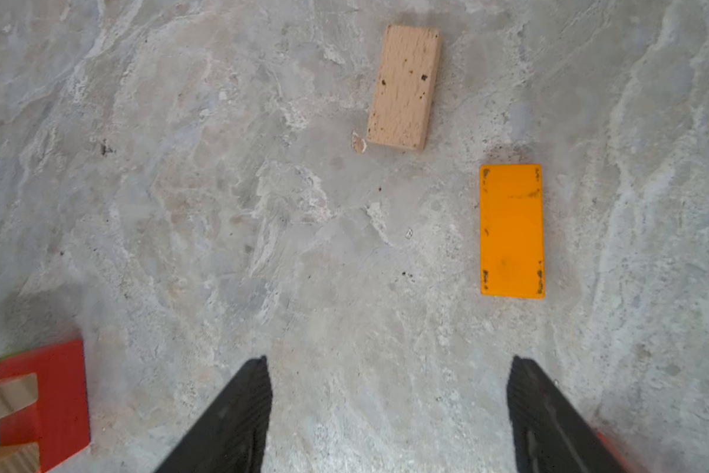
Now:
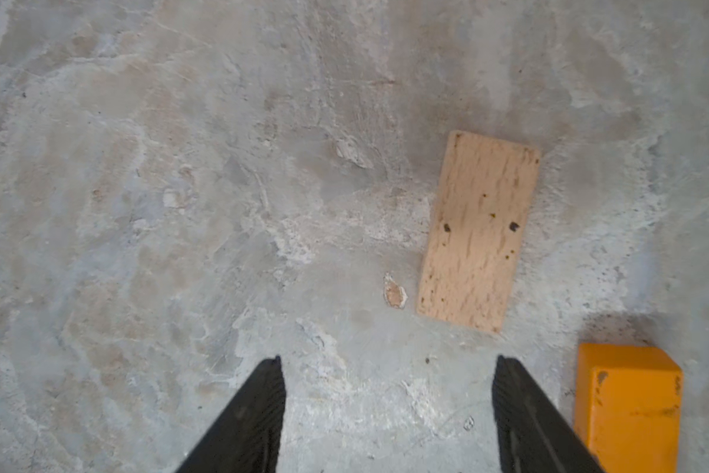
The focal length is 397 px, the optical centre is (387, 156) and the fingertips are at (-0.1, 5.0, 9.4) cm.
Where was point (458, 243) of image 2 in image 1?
[391, 91]
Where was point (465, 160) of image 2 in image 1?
[393, 40]
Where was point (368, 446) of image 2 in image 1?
[340, 256]
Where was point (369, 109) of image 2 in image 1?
[343, 27]
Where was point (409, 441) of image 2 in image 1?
[368, 250]
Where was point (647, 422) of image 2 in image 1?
[520, 203]
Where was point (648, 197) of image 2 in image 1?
[520, 64]
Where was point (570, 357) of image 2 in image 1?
[476, 179]
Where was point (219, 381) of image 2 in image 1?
[244, 214]
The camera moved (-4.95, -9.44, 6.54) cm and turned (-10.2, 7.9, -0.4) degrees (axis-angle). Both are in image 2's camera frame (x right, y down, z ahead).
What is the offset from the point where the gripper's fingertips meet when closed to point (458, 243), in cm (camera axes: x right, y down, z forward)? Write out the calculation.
Match in image 1: (391, 91)
Lens distortion: small
With the camera's turn undone = (391, 91) rotated by (10.2, -7.9, 0.4) degrees = (335, 14)
Shift in y = 14 - 243 = -229 px
Pixels from centre = 14 - 156 = -142 px
Depth = (focal length · move down - pixels from centre · move ahead) / shift = (397 · (-9.44) - (-142) · 6.54) / (-229) = (-3747.68 - (-928.68)) / (-229) = -2819 / (-229) = 12.3 cm
Right of the camera ≈ 2.2 cm
Down from the camera ≈ 2.5 cm
Offset = (right, down, depth) - fingertips = (2.2, 2.5, 12.3) - (-0.1, 5.0, 9.4) = (2.3, -2.5, 2.9) cm
Between the fingers? no
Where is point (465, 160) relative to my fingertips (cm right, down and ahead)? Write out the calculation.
Match in image 1: (393, 40)
Lens distortion: small
With the camera's turn undone = (393, 40) rotated by (10.2, -7.9, 0.4) degrees = (337, -43)
Shift in y = -43 - 160 = -203 px
Pixels from centre = -43 - 156 = -199 px
Depth = (focal length · move down - pixels from centre · move ahead) / shift = (397 · (-9.44) - (-199) · 6.54) / (-203) = (-3747.68 - (-1301.46)) / (-203) = -2446.22 / (-203) = 12.1 cm
Right of the camera = (x - centre x) · depth / focal length = (465 - 387) · 12.1 / 397 = 2.4 cm
Down from the camera = (y - centre y) · depth / focal length = (160 - 156) · 12.1 / 397 = 0.1 cm
Offset = (right, down, depth) - fingertips = (2.4, 0.1, 12.1) - (-0.1, 5.0, 9.4) = (2.5, -4.9, 2.7) cm
Between the fingers? no
